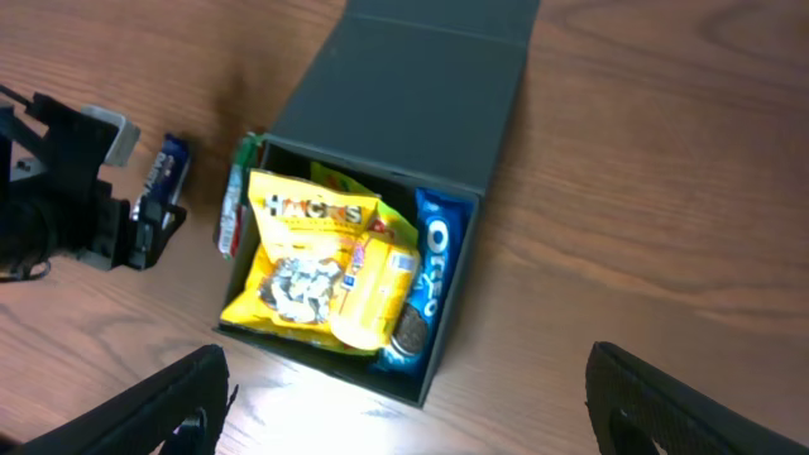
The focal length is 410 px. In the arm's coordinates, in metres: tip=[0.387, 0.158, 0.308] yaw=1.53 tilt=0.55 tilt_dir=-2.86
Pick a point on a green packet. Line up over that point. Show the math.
Green packet: at (392, 223)
Where the gripper would land: (461, 292)
Gap right in the picture: about -0.063 m
Gap up in the picture: about 0.062 m
Picture right, in the arm's axes = (cos(yaw), sin(yaw)) = (cos(1.53), sin(1.53)) = (0.041, 0.999)
Picture up, in the arm's axes = (-sin(yaw), cos(yaw)) = (-0.999, 0.041)
Move = gap right * picture right + gap up * picture up = -0.063 * (0.041, 0.999) + 0.062 * (-0.999, 0.041) = (-0.065, -0.060) m
Target = tip + move = (0.387, 0.158) + (-0.065, -0.060) = (0.322, 0.098) m
Distance to move = sqrt((-0.065)^2 + (-0.060)^2) = 0.088 m
Already lined up (within 0.02 m)? 0.088 >= 0.02, so no
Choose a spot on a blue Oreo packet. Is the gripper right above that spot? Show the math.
Blue Oreo packet: at (445, 212)
Where the gripper would land: (461, 292)
Gap right in the picture: about -0.014 m
Gap up in the picture: about 0.071 m
Picture right, in the arm's axes = (cos(yaw), sin(yaw)) = (cos(1.53), sin(1.53)) = (0.041, 0.999)
Picture up, in the arm's axes = (-sin(yaw), cos(yaw)) = (-0.999, 0.041)
Move = gap right * picture right + gap up * picture up = -0.014 * (0.041, 0.999) + 0.071 * (-0.999, 0.041) = (-0.072, -0.011) m
Target = tip + move = (0.387, 0.158) + (-0.072, -0.011) = (0.315, 0.147) m
Distance to move = sqrt((-0.072)^2 + (-0.011)^2) = 0.073 m
Lined up (within 0.02 m)? 0.073 >= 0.02, so no
